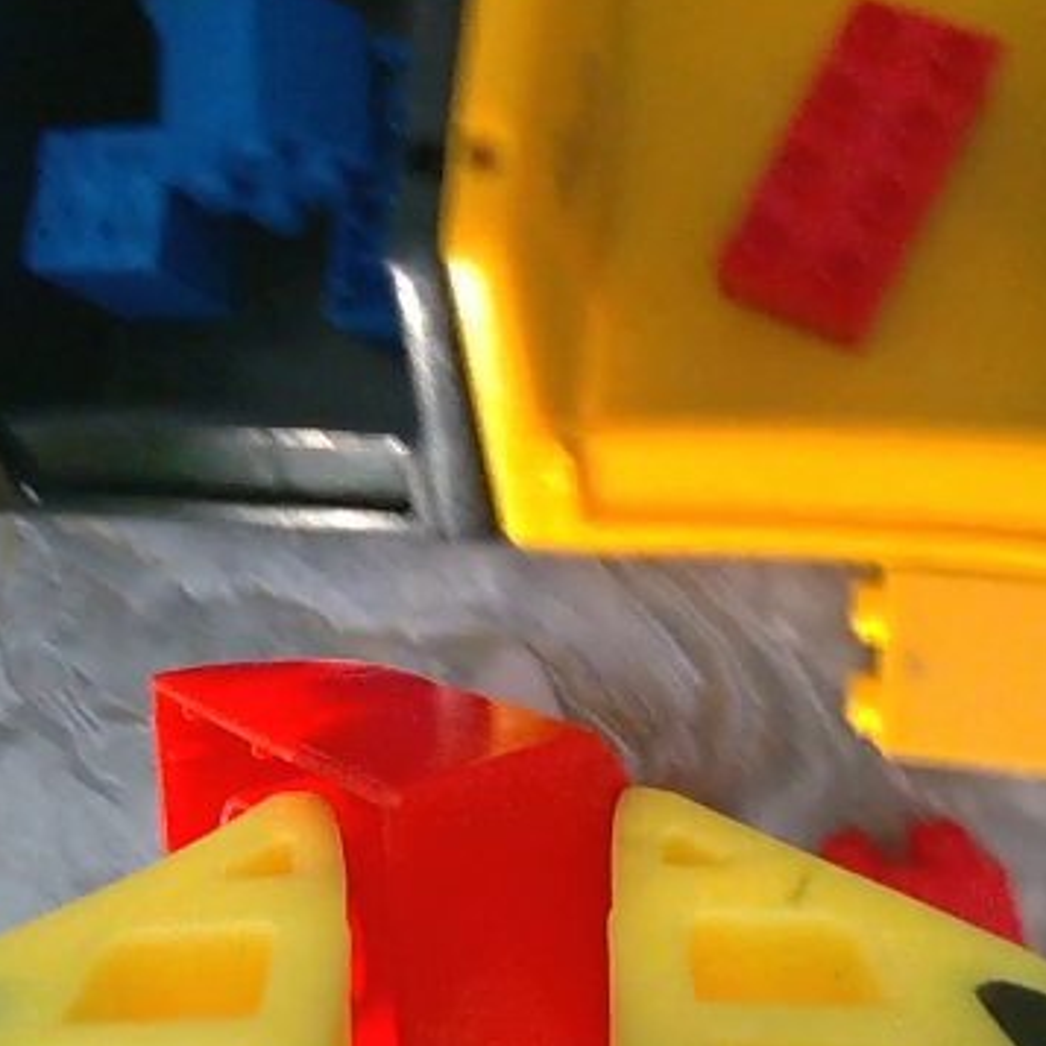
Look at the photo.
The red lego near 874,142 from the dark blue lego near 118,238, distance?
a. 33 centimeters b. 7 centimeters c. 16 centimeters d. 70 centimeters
c

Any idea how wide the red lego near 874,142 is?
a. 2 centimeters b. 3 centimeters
b

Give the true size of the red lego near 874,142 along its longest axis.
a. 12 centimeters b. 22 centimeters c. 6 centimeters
c

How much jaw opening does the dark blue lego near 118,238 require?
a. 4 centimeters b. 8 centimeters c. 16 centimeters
a

